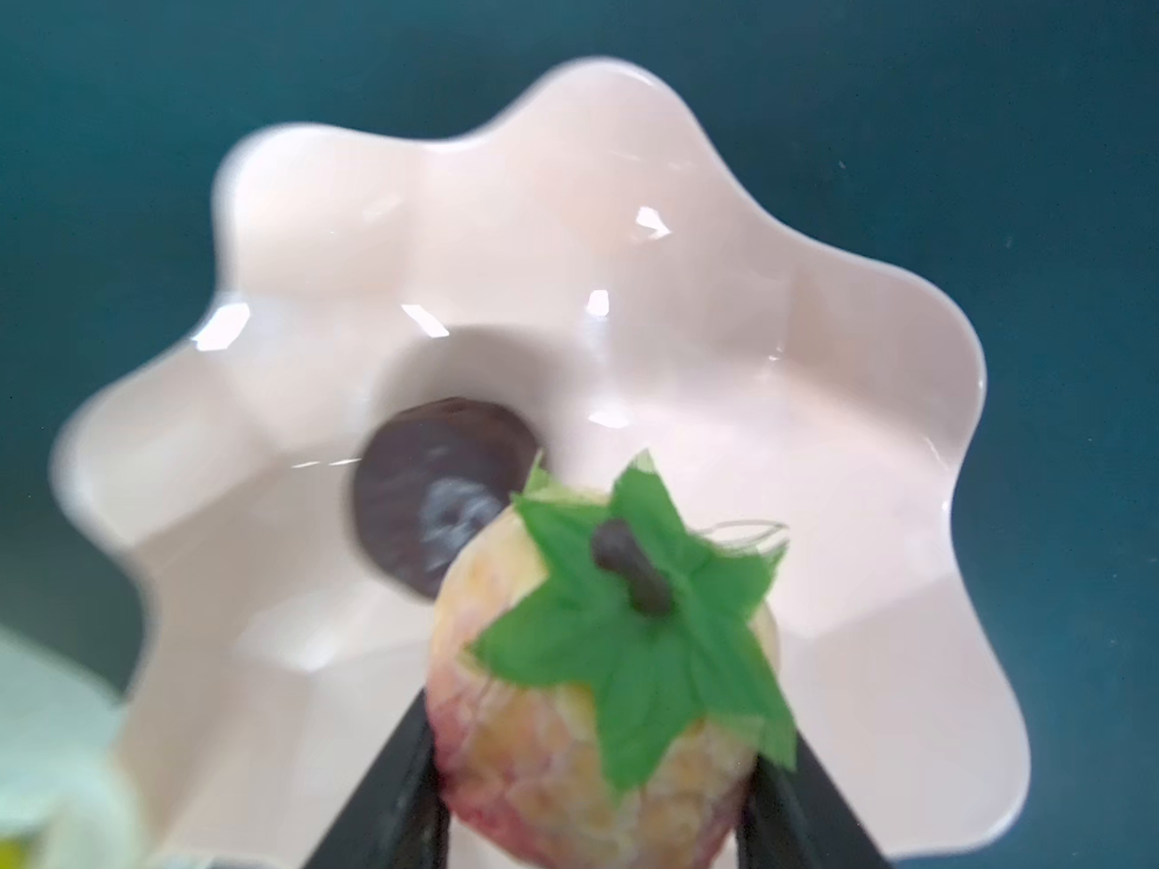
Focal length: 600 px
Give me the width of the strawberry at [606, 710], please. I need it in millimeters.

The strawberry at [606, 710] is roughly 43 millimeters across.

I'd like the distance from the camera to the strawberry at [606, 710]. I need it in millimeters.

The distance between the lens and the strawberry at [606, 710] is 65 millimeters.

